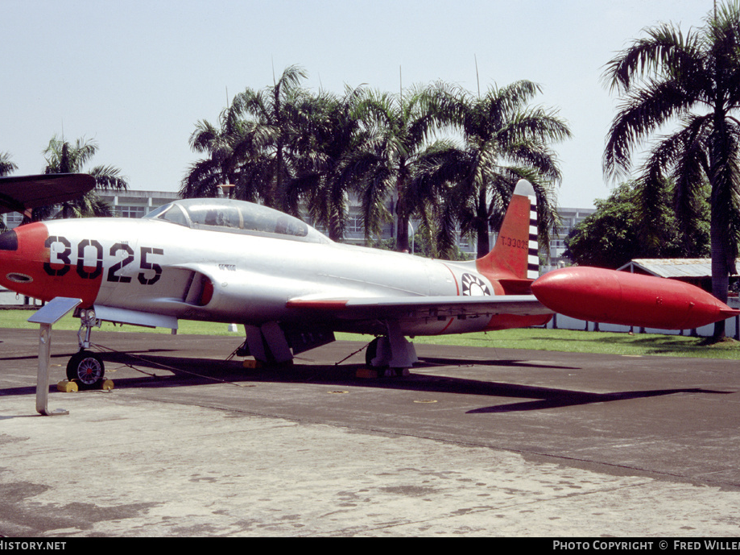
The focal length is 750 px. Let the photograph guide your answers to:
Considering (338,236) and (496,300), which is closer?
(496,300)

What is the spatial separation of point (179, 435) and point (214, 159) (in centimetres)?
3467

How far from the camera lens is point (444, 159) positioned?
106ft

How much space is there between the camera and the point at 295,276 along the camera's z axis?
14427 mm

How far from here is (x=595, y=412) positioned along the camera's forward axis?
9.79 m

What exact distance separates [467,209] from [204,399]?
22490mm

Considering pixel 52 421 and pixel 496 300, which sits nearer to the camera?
pixel 52 421

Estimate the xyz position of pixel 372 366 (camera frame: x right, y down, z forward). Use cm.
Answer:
(5, 176, 1498)

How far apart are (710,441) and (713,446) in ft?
1.14

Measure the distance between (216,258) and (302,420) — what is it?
5241mm

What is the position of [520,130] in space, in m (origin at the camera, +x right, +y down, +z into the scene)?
(6.47, -6.30, 32.38)

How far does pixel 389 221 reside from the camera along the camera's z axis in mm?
35372

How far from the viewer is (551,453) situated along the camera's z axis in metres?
7.02

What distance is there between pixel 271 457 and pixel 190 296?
273 inches

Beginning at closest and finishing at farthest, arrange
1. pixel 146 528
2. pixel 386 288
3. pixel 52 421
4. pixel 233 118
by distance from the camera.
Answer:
pixel 146 528, pixel 52 421, pixel 386 288, pixel 233 118

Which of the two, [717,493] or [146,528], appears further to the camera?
[717,493]

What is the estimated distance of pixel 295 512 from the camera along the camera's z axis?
496cm

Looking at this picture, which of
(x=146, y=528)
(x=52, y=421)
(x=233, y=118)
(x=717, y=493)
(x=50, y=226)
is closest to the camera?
(x=146, y=528)

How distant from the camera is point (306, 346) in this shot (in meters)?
16.0

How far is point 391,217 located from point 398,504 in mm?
31166

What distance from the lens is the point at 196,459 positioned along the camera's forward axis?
668 cm

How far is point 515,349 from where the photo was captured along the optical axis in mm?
23077

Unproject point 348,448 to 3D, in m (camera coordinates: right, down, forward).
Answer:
(-0.21, 1.64, 7.25)
